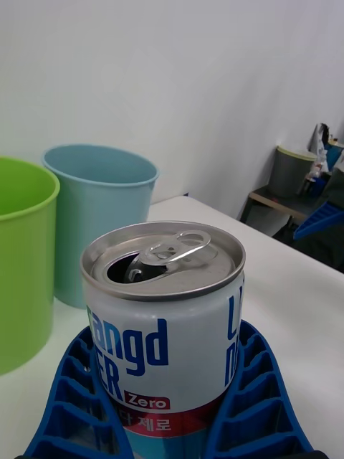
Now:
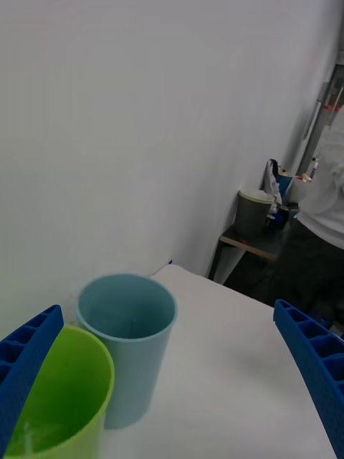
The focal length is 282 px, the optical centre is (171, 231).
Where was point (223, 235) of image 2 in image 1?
[254, 192]
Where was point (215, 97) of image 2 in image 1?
[254, 1]
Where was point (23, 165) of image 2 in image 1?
out of view
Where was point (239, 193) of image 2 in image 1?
[277, 148]
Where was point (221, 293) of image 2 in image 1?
[236, 226]
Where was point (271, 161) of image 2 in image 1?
[321, 125]
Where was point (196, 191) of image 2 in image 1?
[224, 119]
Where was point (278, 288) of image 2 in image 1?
[306, 244]
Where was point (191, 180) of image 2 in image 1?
[218, 102]
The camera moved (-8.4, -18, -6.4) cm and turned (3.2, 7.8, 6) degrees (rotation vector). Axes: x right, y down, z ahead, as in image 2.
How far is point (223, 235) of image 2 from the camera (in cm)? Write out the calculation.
In image 1: (254, 192)
Lens distortion: small
With the camera's turn undone = (254, 192) rotated by (-3.2, -7.8, -6) degrees = (210, 203)
Shift in y = 203 - 235 = -32 px
Pixels from centre = 203 - 231 = -28 px
Depth = (focal length · move down - pixels from centre · move ahead) / shift = (282 · (-18) - (-28) · (-6.4)) / (-32) = (-5076 - 179.2) / (-32) = -5255.2 / (-32) = 164.2 cm
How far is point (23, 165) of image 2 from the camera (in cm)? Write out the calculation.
In image 1: out of view, so can't triangulate
Depth by eye ≈ 39.4 cm
